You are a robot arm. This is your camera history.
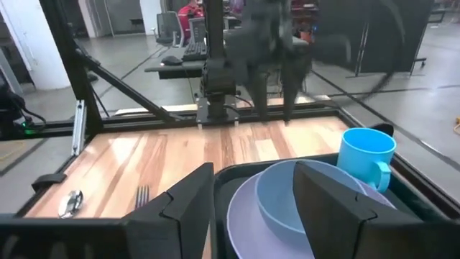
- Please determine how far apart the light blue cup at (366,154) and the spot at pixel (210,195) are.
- About 0.373 m, straight-line.
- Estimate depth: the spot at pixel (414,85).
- It's 3.248 m away.
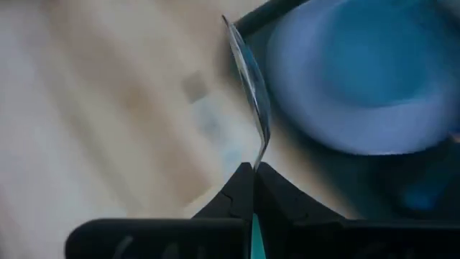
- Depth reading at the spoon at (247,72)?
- It's roughly 0.118 m from the lens.
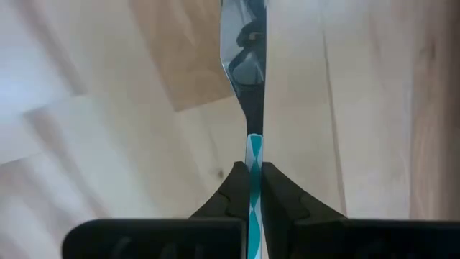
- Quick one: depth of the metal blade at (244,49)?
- 0.097 m, roughly.
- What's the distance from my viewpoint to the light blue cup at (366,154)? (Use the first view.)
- Maybe 0.385 m.
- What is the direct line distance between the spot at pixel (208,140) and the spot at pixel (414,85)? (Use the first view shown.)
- I get 3.776 m.
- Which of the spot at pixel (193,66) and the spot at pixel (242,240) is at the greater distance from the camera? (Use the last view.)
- The spot at pixel (193,66) is further.
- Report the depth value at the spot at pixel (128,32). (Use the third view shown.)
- 0.119 m or so.
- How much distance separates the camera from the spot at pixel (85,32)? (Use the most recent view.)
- Close to 0.119 m.
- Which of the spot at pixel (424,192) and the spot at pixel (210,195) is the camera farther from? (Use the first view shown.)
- The spot at pixel (424,192) is the more distant one.
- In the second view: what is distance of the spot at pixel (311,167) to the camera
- 0.310 m, roughly.
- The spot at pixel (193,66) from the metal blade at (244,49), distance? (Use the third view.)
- Roughly 0.039 m in a straight line.
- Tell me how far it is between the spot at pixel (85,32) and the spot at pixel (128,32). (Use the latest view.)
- I get 0.022 m.
